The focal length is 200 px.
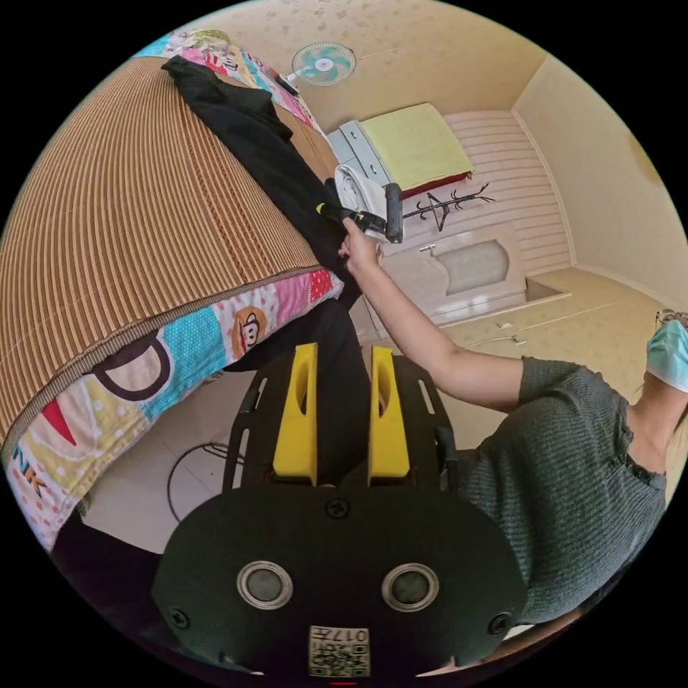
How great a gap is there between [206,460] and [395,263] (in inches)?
104.93

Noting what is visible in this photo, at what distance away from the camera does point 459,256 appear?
2110 millimetres

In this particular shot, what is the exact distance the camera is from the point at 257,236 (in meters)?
0.29

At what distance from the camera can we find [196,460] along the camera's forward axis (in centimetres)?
61.1

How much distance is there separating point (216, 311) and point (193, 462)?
789 millimetres

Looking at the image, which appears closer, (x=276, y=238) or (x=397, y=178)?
(x=276, y=238)

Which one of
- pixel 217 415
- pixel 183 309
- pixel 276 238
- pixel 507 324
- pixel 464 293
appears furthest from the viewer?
pixel 464 293

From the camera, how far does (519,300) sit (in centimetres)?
203.9

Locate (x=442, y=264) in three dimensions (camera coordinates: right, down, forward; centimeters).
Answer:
(119.0, -108.0, 222.9)

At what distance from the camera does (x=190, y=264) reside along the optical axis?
7.08 inches

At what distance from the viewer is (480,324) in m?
1.47

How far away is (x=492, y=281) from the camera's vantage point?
2097 millimetres

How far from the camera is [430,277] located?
2.36 meters

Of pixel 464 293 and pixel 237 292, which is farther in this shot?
pixel 464 293

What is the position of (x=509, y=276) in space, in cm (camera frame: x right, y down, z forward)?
(208.4, -95.0, 198.1)

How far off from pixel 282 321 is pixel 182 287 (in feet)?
0.62

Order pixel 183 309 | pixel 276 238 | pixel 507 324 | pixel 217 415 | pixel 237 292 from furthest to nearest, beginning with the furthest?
pixel 507 324 → pixel 217 415 → pixel 276 238 → pixel 237 292 → pixel 183 309

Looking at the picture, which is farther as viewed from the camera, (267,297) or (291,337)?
(291,337)

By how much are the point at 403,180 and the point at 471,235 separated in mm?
1053

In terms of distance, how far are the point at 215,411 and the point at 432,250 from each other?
8.664 ft

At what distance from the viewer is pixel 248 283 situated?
0.854 feet

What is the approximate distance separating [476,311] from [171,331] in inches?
115.10

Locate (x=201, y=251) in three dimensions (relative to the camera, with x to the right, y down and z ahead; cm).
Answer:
(-18.1, -12.2, 19.4)
